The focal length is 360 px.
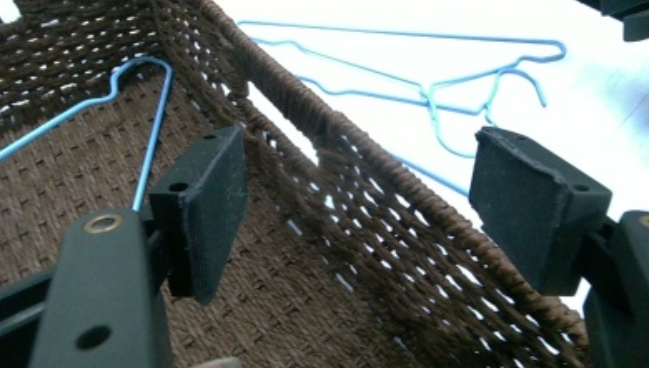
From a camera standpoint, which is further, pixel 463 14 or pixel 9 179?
pixel 463 14

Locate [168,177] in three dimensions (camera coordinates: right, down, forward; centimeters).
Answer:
(-3.5, -0.2, 8.2)

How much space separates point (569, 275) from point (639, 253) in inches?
0.83

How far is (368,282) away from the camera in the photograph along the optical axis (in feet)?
0.722

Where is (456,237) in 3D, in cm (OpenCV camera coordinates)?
(5.3, 2.1, 14.2)

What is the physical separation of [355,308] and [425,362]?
5.1 cm

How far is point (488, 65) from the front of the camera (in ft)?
1.316

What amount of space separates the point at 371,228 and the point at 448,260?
4.7 centimetres

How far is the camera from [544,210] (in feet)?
0.258

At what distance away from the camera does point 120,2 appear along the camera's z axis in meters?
0.292

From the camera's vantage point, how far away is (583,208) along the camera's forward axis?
0.073m

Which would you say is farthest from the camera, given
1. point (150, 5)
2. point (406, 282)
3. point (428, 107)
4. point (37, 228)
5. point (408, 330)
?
point (428, 107)

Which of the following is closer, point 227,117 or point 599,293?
point 599,293

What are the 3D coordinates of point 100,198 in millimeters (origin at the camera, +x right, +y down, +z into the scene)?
(-160, 11, 262)

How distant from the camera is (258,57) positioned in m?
0.202

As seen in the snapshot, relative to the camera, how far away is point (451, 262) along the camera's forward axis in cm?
15.1

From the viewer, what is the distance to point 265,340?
0.216 metres

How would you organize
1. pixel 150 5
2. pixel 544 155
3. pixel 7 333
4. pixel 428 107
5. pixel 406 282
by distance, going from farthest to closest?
pixel 428 107 → pixel 150 5 → pixel 406 282 → pixel 544 155 → pixel 7 333

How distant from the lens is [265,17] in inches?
16.33

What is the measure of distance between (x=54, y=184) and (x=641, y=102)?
566 millimetres

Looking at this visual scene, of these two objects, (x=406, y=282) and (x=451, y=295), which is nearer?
(x=451, y=295)

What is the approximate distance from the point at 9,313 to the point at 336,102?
30.3cm

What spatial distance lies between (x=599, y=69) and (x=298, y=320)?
0.449 meters
